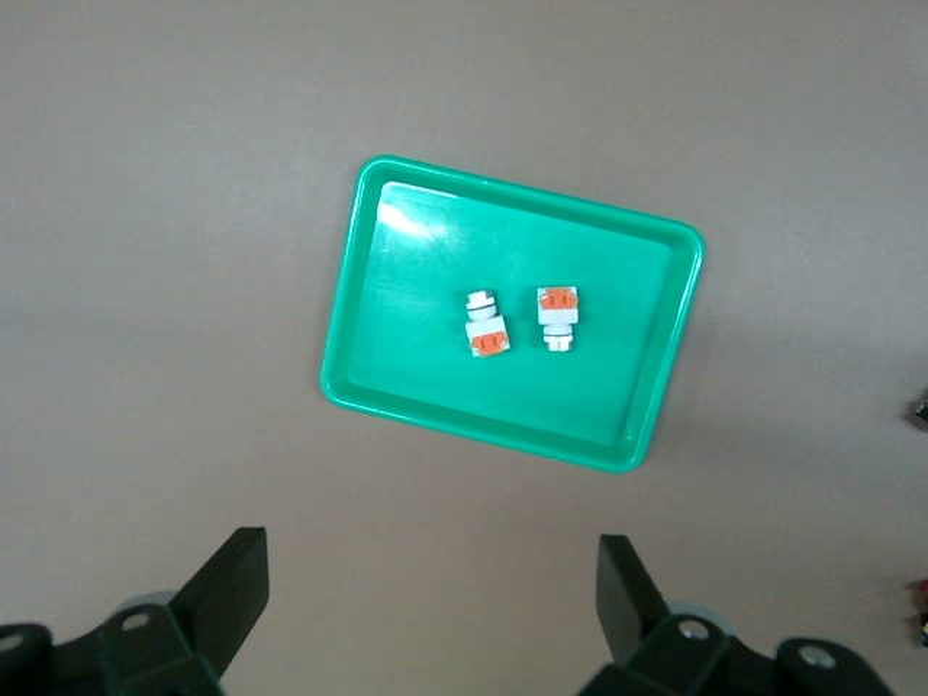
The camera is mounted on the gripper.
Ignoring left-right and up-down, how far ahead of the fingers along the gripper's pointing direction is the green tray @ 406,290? 42.1 cm
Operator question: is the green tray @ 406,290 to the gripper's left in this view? yes
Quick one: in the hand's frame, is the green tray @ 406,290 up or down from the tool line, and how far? up by 9.1 cm
